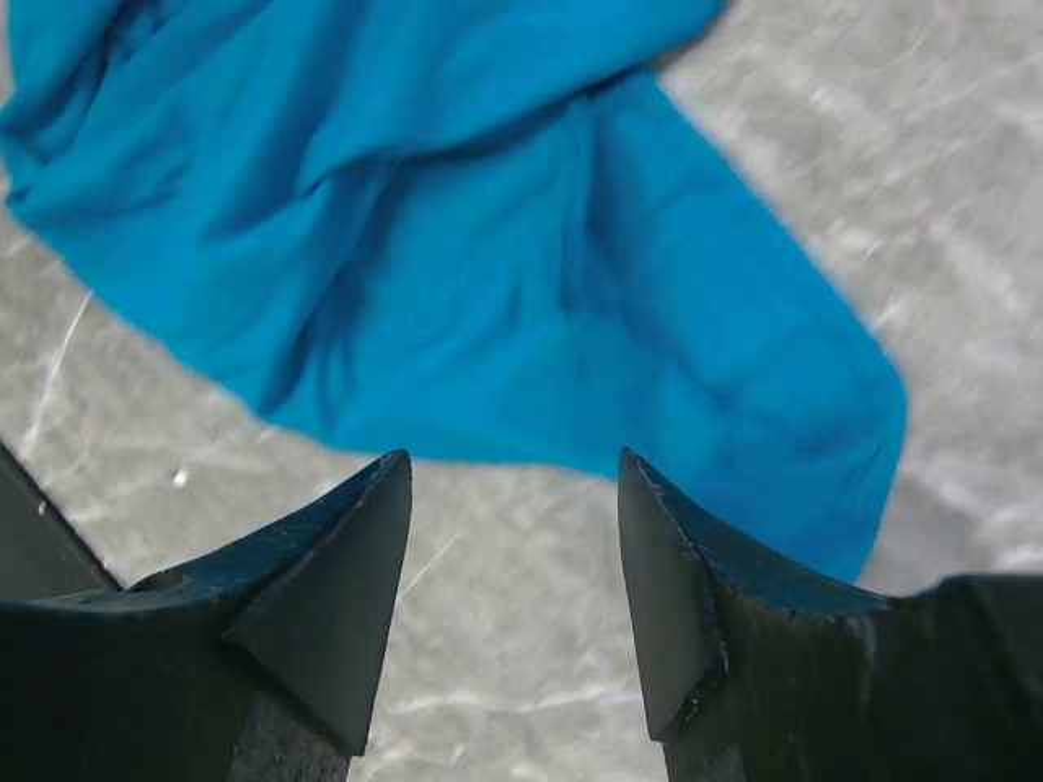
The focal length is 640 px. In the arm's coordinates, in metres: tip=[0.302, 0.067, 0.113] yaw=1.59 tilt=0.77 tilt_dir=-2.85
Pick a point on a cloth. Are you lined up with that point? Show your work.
Cloth: at (435, 228)
Going straight down, the gripper lands at: (590, 399)
Gap right in the image ≈ -0.061 m
Gap up in the image ≈ 0.066 m
Image right, in the arm's axes = (cos(yaw), sin(yaw)) = (cos(1.59), sin(1.59)) = (-0.019, 1.000)
Image up, in the arm's axes = (-sin(yaw), cos(yaw)) = (-1.000, -0.019)
Move = gap right × image right + gap up × image up = -0.061 × (-0.019, 1.000) + 0.066 × (-1.000, -0.019) = (-0.065, -0.062) m
Target = tip + move = (0.302, 0.067) + (-0.065, -0.062) = (0.237, 0.005) m
Length of the move = √((-0.065)² + (-0.062)²) = 0.090 m
Lined up (within 0.02 m)? 0.090 ≥ 0.02, so no
